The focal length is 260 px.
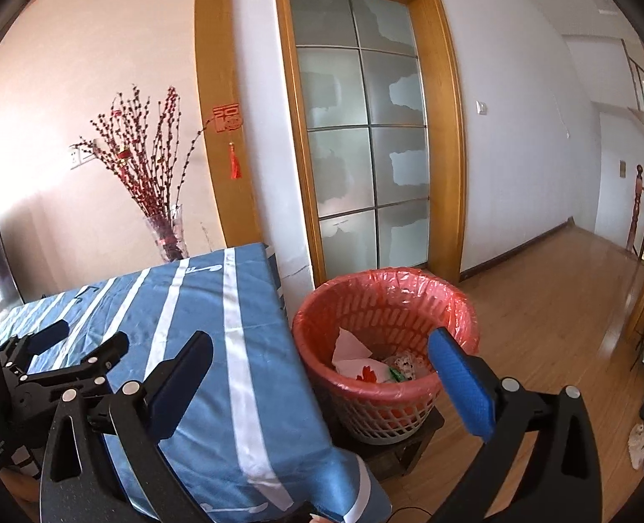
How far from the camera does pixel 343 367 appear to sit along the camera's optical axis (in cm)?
43.5

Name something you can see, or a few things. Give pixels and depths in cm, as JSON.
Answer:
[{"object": "red liner", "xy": [385, 316], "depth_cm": 51.6}]

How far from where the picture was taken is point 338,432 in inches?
17.73

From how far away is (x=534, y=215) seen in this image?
5.943 ft

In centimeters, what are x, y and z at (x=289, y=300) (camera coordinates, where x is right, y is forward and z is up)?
(-16.0, 127.6, -19.4)

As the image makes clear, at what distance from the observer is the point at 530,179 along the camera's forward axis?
5.308 feet

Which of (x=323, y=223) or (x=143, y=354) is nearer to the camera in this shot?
(x=143, y=354)

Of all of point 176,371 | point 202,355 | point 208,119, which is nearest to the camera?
point 176,371

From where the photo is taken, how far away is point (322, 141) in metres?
1.31

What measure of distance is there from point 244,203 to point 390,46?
52.86 inches

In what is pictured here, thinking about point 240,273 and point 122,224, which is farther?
point 122,224

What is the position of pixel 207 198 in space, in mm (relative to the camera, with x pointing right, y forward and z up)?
(-469, 965, 254)

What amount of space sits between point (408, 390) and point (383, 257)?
1.53 m

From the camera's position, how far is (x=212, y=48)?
2.285ft

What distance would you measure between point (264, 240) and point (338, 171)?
61.6cm

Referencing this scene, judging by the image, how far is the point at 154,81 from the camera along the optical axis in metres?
0.69

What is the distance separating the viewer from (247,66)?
31.36 inches

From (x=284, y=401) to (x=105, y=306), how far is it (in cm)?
51.3
